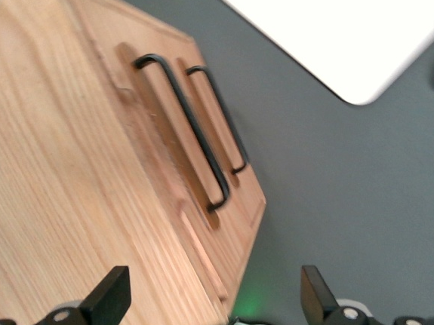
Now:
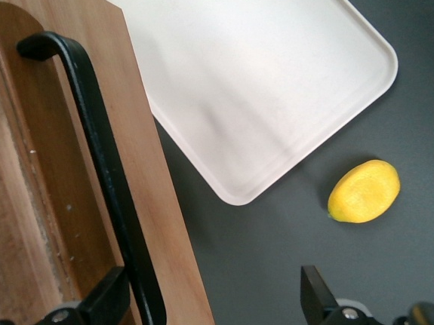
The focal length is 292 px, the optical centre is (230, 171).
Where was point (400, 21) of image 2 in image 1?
out of view
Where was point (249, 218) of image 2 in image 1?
[370, 114]
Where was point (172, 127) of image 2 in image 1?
[294, 51]
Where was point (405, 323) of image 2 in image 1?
on the gripper
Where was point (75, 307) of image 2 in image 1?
on the gripper
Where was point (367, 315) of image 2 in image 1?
on the gripper
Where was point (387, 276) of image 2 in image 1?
out of view
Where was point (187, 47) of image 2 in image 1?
out of view
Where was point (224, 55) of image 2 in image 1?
out of view
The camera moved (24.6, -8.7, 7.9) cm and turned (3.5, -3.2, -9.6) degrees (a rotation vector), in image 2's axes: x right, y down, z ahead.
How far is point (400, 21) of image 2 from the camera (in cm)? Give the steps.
Same point in image 1: out of view, so can't triangulate
Depth by eye ≈ 30.3 cm
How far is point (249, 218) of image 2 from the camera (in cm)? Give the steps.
Same point in image 1: (370, 114)
Lens distortion: small
Corrected for the turn = (370, 114) rotated by (-3.5, 3.2, 9.6) degrees = (396, 157)
Parallax in x = 396 − 249 = 147 px
Pixels from centre = 396 − 230 = 166 px
Depth = (focal length × move right − pixels from centre × move ahead) ÷ parallax = (292 × 24.6 − 166 × 7.9) ÷ 147 = (7183.2 − 1311.4) ÷ 147 = 5871.8 ÷ 147 = 39.9 cm
